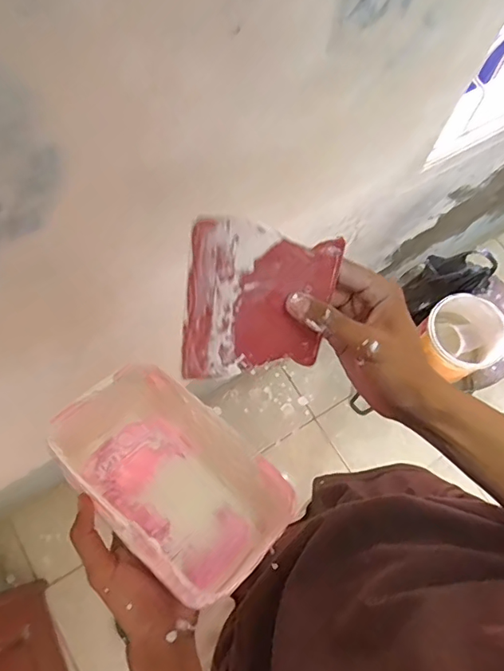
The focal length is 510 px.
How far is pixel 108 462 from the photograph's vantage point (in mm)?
449

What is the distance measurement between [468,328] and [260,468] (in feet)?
2.655

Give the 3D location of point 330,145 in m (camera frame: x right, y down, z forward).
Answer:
(0.105, -0.253, 0.674)

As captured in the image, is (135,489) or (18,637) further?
(18,637)

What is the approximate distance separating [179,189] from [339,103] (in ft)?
0.723

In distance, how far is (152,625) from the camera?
38.8cm

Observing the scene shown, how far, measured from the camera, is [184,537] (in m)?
0.425

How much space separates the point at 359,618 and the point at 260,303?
0.749 feet

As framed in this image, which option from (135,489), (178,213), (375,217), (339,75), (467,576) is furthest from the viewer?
(375,217)

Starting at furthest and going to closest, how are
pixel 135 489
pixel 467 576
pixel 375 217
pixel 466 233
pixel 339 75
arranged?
pixel 466 233 → pixel 375 217 → pixel 339 75 → pixel 135 489 → pixel 467 576

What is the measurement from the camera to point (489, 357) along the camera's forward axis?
1058mm

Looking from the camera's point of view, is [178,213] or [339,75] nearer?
[339,75]

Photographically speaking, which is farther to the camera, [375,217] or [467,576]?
[375,217]

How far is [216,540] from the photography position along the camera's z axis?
0.429 m

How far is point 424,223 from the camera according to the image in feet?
4.086

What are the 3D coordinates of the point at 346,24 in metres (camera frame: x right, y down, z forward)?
(0.094, -0.311, 0.505)

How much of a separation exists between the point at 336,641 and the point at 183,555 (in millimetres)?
135

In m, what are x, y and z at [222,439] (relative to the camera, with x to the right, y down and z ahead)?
(-0.025, 0.087, 0.422)

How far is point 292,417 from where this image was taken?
155.3cm

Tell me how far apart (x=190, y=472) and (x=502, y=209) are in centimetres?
144.1

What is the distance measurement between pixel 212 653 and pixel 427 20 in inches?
27.80

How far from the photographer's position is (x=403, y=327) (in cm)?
36.8

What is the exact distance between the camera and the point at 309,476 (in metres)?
1.473
